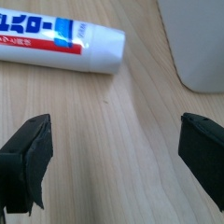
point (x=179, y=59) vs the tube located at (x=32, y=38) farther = point (x=179, y=59)
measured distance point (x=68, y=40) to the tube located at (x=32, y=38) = 29 millimeters
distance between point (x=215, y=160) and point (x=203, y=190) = 108 millimeters
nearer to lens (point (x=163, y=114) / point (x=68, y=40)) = point (x=68, y=40)
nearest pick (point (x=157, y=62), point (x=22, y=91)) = point (x=22, y=91)
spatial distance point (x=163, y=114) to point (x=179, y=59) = 54 millimeters
